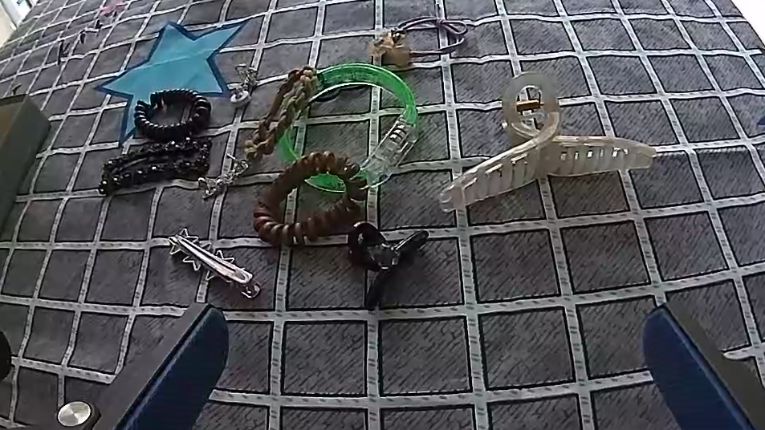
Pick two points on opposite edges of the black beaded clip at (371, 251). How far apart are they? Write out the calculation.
Physical size: about 2.5 cm
Edges: (348, 234), (395, 269)
Apparent size = sqrt((395 - 348)^2 + (269 - 234)^2) = 59 px
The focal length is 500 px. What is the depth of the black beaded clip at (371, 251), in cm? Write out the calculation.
Distance from the camera = focal length * physical size / apparent size = 500 * 2.5 / 59 = 21.2 cm
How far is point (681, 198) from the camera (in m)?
0.230
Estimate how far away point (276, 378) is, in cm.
19.2
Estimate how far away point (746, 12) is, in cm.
116.9
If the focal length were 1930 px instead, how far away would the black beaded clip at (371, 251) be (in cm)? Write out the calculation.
Distance from the camera = focal length * physical size / apparent size = 1930 * 2.5 / 59 = 81.8 cm
